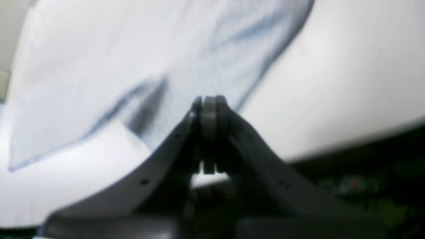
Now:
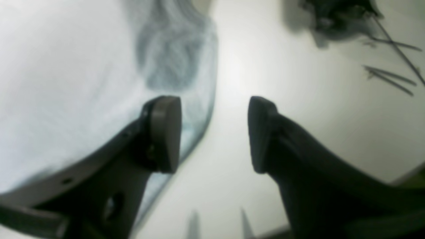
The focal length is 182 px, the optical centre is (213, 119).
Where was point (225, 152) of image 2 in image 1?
[337, 26]
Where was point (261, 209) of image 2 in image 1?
[392, 88]
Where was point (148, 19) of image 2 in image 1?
out of view
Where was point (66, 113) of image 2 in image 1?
[162, 19]
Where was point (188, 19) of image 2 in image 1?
out of view
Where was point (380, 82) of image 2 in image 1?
out of view
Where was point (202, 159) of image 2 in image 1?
[303, 39]
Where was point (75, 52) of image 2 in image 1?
out of view
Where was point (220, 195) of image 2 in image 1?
[330, 74]
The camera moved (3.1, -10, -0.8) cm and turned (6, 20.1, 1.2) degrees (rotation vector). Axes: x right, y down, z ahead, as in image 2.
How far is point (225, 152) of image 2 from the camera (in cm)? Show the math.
In image 1: (337, 26)
Lens distortion: small
Without the rotation = (337, 26) rotated by (-6, -20.1, -1.2) degrees = (255, 59)
Shift in y = 59 − 152 = -93 px
Pixels from centre = 59 − 119 = -60 px
Depth = (focal length × move down − pixels from centre × move ahead) / shift = (182 × (-10) − (-60) × (-0.8)) / (-93) = (-1820 − 48) / (-93) = -1868 / (-93) = 20.1 cm
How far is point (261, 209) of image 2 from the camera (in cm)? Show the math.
In image 1: (392, 88)
Lens distortion: small
Without the rotation = (392, 88) rotated by (-6, -20.1, -1.2) degrees = (294, 110)
Shift in y = 110 − 209 = -99 px
Pixels from centre = 110 − 119 = -9 px
Depth = (focal length × move down − pixels from centre × move ahead) / shift = (182 × (-10) − (-9) × (-0.8)) / (-99) = (-1820 − 7.2) / (-99) = -1827.2 / (-99) = 18.5 cm
